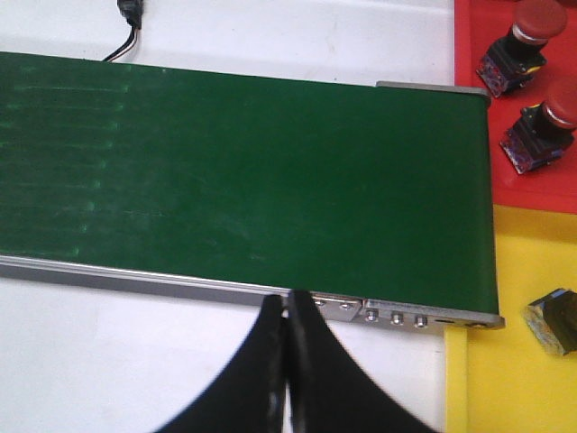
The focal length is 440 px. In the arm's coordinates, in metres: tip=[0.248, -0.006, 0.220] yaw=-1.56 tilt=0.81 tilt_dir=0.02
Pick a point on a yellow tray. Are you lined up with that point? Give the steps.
Yellow tray: at (508, 387)
Going straight down, the gripper lands at: (300, 375)
Error right in the image ≈ 0.136 m
Error up in the image ≈ -0.003 m
Image right, in the arm's axes = (cos(yaw), sin(yaw)) = (cos(-1.56), sin(-1.56)) = (0.011, -1.000)
Image up, in the arm's axes = (-sin(yaw), cos(yaw)) = (1.000, 0.011)
Move = error right * image right + error up * image up = 0.136 * (0.011, -1.000) + (-0.003) * (1.000, 0.011) = (-0.002, -0.136) m
Target = tip + move = (0.248, -0.006) + (-0.002, -0.136) = (0.246, -0.142) m
Length of the move = sqrt((-0.002)^2 + (-0.136)^2) = 0.136 m
Lined up (within 0.02 m)? 0.136 >= 0.02, so no
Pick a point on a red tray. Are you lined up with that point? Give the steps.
Red tray: at (547, 188)
Going straight down, the gripper lands at: (300, 375)
Error right in the image ≈ 0.197 m
Error up in the image ≈ 0.138 m
Image right, in the arm's axes = (cos(yaw), sin(yaw)) = (cos(-1.56), sin(-1.56)) = (0.011, -1.000)
Image up, in the arm's axes = (-sin(yaw), cos(yaw)) = (1.000, 0.011)
Move = error right * image right + error up * image up = 0.197 * (0.011, -1.000) + 0.138 * (1.000, 0.011) = (0.140, -0.195) m
Target = tip + move = (0.248, -0.006) + (0.140, -0.195) = (0.388, -0.201) m
Length of the move = sqrt(0.140^2 + (-0.195)^2) = 0.240 m
Lined up (within 0.02 m)? 0.240 >= 0.02, so no
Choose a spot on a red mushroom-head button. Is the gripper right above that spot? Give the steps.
Red mushroom-head button: at (542, 18)
Going straight down, the gripper lands at: (300, 375)
Error right in the image ≈ 0.180 m
Error up in the image ≈ 0.234 m
Image right, in the arm's axes = (cos(yaw), sin(yaw)) = (cos(-1.56), sin(-1.56)) = (0.011, -1.000)
Image up, in the arm's axes = (-sin(yaw), cos(yaw)) = (1.000, 0.011)
Move = error right * image right + error up * image up = 0.180 * (0.011, -1.000) + 0.234 * (1.000, 0.011) = (0.236, -0.177) m
Target = tip + move = (0.248, -0.006) + (0.236, -0.177) = (0.484, -0.183) m
Length of the move = sqrt(0.236^2 + (-0.177)^2) = 0.295 m
Lined up (within 0.02 m)? 0.295 >= 0.02, so no
